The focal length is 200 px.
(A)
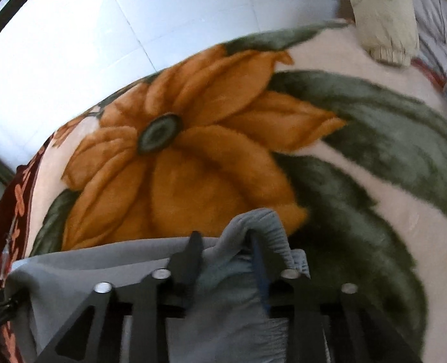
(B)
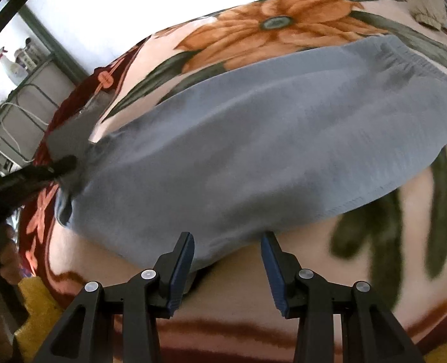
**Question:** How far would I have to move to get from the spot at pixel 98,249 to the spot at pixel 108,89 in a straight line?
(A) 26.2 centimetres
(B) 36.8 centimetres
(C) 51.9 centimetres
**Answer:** C

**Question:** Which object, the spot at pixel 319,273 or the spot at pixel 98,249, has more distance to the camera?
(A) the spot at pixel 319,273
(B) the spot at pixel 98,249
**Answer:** B

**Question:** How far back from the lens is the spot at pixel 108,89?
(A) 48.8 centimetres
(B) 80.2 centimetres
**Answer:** A

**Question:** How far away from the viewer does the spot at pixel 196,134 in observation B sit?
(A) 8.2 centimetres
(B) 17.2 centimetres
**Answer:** B

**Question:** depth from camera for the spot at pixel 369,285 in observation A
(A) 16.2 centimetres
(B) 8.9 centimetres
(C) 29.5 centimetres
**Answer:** B

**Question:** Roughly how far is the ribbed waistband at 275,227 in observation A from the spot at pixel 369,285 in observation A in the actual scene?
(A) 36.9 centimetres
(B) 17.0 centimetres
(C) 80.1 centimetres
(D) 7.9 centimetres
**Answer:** D

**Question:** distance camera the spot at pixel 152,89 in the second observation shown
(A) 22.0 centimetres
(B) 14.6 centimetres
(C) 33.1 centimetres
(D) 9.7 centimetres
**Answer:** C

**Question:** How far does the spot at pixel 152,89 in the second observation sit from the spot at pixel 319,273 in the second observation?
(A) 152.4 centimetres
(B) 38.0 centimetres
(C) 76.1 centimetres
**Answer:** B

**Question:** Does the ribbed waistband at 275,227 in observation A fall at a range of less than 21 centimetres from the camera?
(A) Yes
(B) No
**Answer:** A

